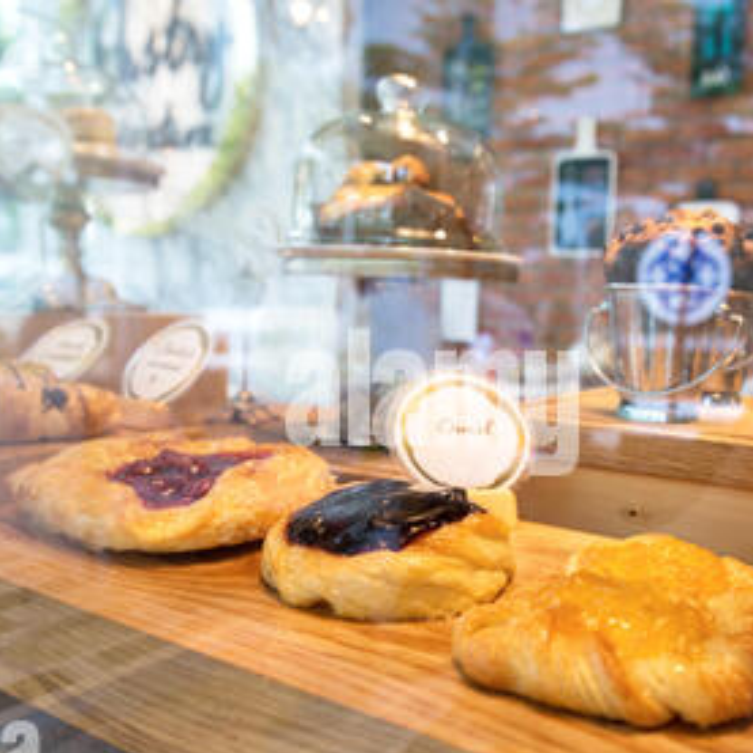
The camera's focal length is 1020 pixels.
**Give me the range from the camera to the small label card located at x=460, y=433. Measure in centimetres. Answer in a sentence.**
The range from the camera to the small label card located at x=460, y=433 is 48 centimetres.

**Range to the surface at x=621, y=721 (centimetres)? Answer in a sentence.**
By my estimate, the surface at x=621, y=721 is 35 centimetres from the camera.

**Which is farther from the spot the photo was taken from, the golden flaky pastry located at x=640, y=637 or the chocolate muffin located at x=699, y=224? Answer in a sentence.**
Given the golden flaky pastry located at x=640, y=637 and the chocolate muffin located at x=699, y=224, the farther one from the lens is the chocolate muffin.

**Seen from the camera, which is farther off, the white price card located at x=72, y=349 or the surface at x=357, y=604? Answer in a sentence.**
As for the white price card located at x=72, y=349 and the surface at x=357, y=604, the farther away is the white price card located at x=72, y=349.

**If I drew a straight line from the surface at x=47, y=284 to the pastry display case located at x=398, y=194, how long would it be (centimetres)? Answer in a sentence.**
The distance separating the surface at x=47, y=284 and the pastry display case located at x=398, y=194 is roughly 25 centimetres.

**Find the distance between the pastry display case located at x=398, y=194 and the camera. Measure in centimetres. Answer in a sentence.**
From the viewpoint of this photo, the pastry display case located at x=398, y=194 is 67 centimetres away.

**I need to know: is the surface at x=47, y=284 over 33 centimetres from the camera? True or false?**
True

